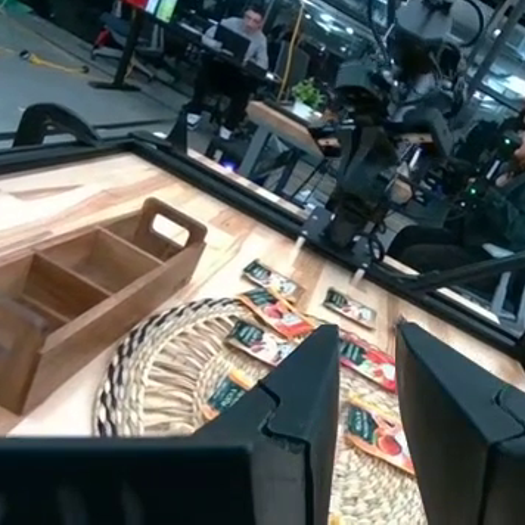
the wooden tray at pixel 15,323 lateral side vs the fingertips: left
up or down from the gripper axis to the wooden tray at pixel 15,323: down
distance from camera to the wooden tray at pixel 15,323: 25.8 centimetres
